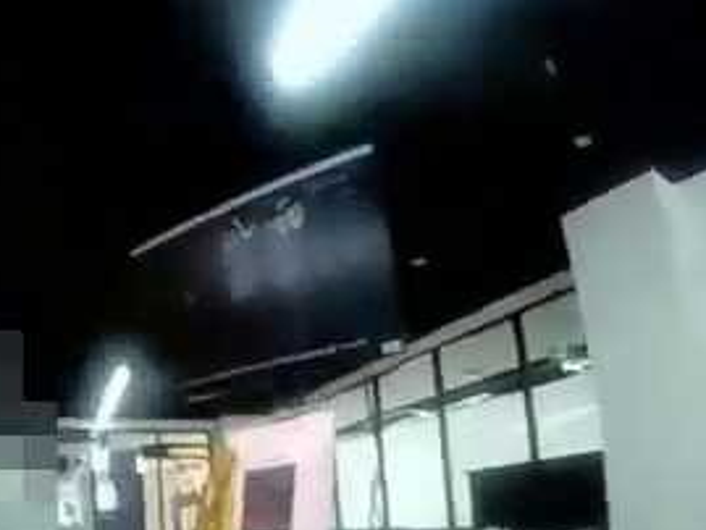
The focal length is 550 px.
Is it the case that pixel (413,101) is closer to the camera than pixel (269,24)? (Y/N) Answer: N
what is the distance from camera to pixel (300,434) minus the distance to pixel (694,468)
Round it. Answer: -5 feet
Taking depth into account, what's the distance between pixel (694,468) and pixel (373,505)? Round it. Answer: 12 feet
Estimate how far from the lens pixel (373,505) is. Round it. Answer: 17 feet
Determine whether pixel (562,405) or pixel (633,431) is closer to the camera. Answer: Pixel (633,431)
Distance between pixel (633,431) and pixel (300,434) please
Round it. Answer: 8 feet
